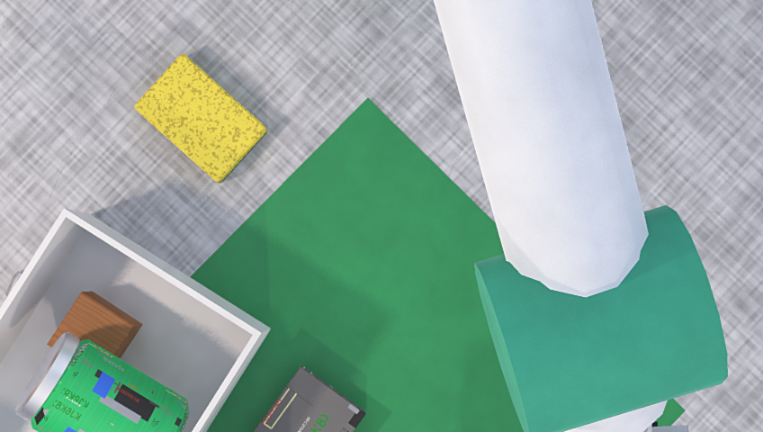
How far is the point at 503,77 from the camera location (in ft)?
2.717

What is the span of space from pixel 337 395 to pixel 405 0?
0.374 meters

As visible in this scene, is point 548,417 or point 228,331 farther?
point 228,331

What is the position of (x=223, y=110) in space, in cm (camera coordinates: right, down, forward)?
(-14.5, -9.7, 144.2)

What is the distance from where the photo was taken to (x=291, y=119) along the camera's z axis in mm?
1469

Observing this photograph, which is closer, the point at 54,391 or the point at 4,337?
the point at 54,391

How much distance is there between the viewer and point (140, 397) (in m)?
1.335

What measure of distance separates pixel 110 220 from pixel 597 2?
0.500m

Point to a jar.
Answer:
(97, 393)

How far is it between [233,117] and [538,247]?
0.633 meters

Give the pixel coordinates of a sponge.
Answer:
(201, 118)

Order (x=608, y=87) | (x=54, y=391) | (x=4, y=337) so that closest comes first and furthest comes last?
(x=608, y=87) < (x=54, y=391) < (x=4, y=337)

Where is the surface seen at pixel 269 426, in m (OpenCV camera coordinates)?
(-0.102, 0.191, 1.431)

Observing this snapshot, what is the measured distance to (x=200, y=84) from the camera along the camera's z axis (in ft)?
4.735

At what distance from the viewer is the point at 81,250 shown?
146.1 centimetres

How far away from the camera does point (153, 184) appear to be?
57.75 inches

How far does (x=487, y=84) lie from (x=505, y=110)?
0.017 metres

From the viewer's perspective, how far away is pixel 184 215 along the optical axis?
1.466 meters

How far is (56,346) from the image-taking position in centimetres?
135.5
